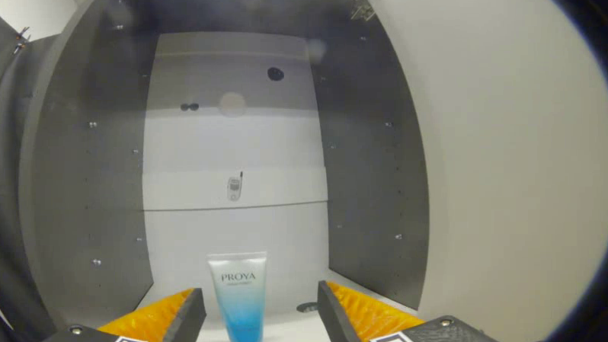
Query: Is the point at (370,225) nearer than 0.8 metres to the camera or not?
Result: yes
Query: Is the point at (190,62) nearer than 0.97 metres to the camera or not?
Result: yes
Query: Is the point at (375,284) nearer than 0.2 metres to the camera or not?
Result: no
Query: Is the point at (364,118) nearer than 0.5 metres to the camera or not?
Result: yes
Query: Is the point at (421,193) nearer than 0.1 metres to the camera or not?
Result: no
Query: Is the point at (381,290) nearer than 0.14 metres to the camera or not?
Result: no
